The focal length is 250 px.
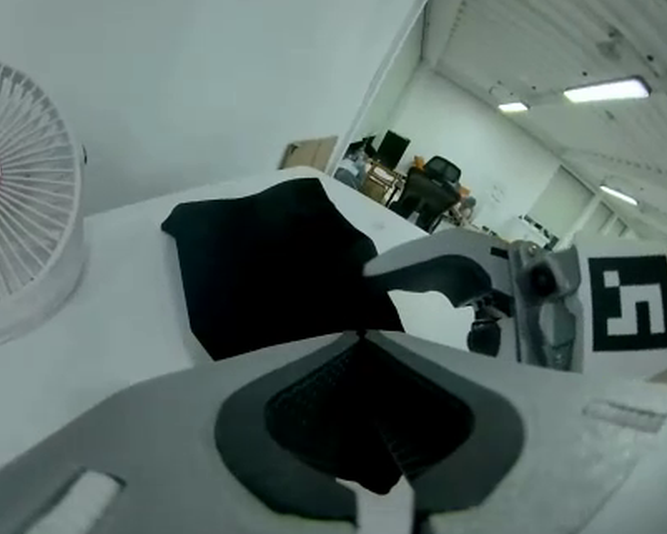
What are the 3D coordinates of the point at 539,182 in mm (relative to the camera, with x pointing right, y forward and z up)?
(4246, 3970, 1567)

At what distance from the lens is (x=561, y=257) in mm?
107

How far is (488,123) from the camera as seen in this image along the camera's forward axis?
3.811 m

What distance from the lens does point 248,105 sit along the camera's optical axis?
52.2 cm

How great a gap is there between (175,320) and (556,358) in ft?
0.935

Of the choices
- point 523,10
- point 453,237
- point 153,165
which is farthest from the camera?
point 523,10

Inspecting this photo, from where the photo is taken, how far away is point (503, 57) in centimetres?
216.9

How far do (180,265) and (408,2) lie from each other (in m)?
1.662

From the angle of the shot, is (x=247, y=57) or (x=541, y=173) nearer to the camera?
(x=247, y=57)

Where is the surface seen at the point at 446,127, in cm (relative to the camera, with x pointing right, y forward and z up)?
(218.8, 405.0, 265.8)

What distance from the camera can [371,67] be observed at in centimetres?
110.4

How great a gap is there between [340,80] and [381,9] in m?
0.387

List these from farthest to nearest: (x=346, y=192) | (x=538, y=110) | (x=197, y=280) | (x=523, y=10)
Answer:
(x=538, y=110), (x=523, y=10), (x=346, y=192), (x=197, y=280)

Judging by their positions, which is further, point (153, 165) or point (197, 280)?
point (153, 165)

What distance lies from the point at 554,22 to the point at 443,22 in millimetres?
1453

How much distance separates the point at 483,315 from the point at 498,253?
42mm

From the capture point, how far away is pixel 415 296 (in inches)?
15.47

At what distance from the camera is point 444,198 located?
6.577 feet

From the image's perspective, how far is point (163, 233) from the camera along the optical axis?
27.5cm

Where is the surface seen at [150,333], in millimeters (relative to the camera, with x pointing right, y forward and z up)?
(-155, 198, -63)

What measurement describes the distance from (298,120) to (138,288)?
2.650ft

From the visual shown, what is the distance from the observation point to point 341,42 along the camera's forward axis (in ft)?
2.180
